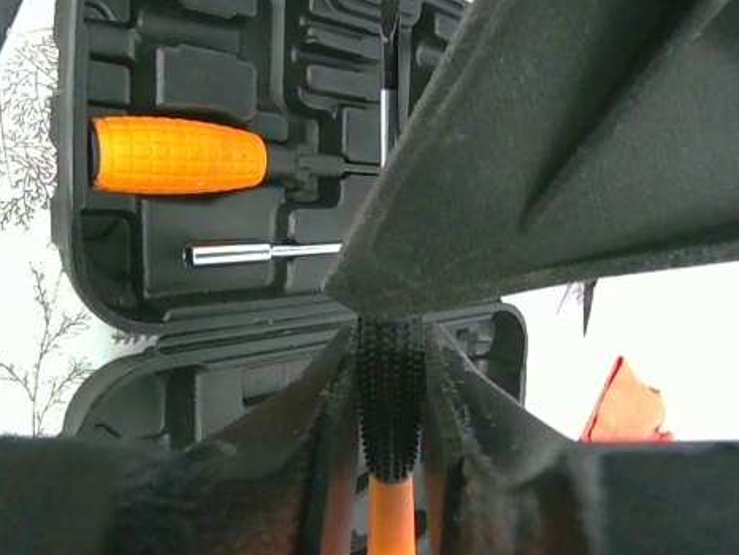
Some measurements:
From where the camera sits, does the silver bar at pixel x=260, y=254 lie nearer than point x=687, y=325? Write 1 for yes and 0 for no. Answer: 1
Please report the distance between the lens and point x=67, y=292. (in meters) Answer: About 0.22 meters
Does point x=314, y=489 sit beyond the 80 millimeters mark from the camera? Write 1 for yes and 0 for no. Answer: 0
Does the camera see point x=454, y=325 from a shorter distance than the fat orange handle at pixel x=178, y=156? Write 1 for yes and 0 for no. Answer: 0
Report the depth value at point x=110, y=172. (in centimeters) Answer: About 20 centimeters
